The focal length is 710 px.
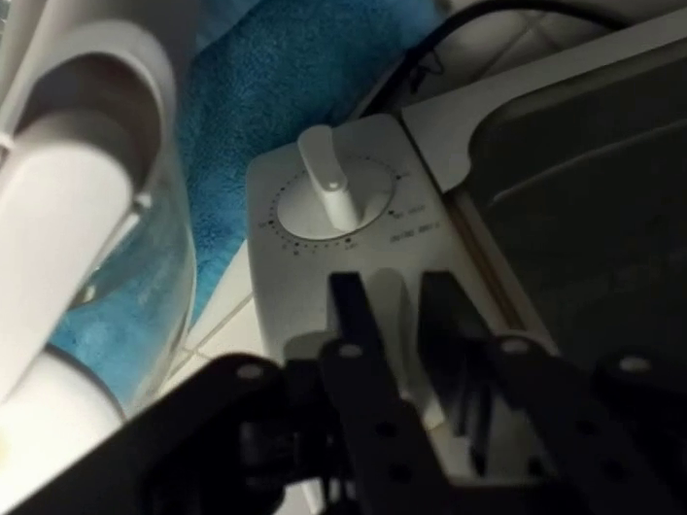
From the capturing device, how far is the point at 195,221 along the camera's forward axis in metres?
0.295

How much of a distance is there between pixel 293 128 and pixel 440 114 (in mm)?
60

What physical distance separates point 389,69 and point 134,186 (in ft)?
0.588

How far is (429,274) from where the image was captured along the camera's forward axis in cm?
16.6

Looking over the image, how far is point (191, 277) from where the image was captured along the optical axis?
225 millimetres

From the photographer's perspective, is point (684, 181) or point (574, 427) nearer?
point (574, 427)

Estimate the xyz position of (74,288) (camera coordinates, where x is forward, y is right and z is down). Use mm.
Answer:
(131, -51, 6)

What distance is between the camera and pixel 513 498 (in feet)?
0.317

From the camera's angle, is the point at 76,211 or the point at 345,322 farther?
the point at 345,322

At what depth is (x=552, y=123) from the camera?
253 millimetres

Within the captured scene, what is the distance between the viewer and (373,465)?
0.092 m

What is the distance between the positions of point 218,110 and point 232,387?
0.556 feet

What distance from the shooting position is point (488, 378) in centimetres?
12.5

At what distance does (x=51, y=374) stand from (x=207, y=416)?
58 millimetres

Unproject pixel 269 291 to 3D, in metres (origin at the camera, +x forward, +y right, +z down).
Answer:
(0.209, -0.022, 0.010)

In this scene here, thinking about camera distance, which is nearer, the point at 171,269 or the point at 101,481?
the point at 101,481

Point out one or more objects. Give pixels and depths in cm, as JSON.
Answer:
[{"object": "top switch", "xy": [331, 182], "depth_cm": 21.2}, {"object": "blue towel", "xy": [283, 44], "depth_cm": 25.7}]

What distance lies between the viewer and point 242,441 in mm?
113
